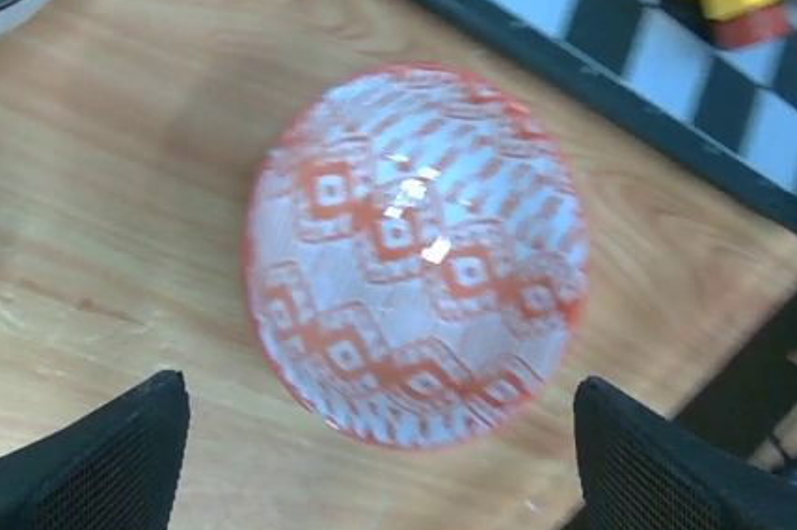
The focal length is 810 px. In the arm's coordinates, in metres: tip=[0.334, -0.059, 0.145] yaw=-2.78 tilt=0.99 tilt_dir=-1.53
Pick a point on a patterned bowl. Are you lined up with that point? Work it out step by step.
Patterned bowl: pixel (414, 220)
Spot straight below the gripper: (208, 356)
Error right in the image ≈ 0.070 m
Error up in the image ≈ 0.050 m
Image right, in the arm's axes = (cos(yaw), sin(yaw)) = (cos(-2.78), sin(-2.78)) = (-0.935, -0.354)
Image up, in the arm's axes = (-sin(yaw), cos(yaw)) = (0.354, -0.935)
Move = error right * image right + error up * image up = 0.070 * (-0.935, -0.354) + 0.050 * (0.354, -0.935) = (-0.048, -0.072) m
New position = tip + move = (0.334, -0.059) + (-0.048, -0.072) = (0.286, -0.131) m
Length of the move = sqrt((-0.048)^2 + (-0.072)^2) = 0.087 m
Lined up (within 0.02 m)? 0.087 >= 0.02, so no
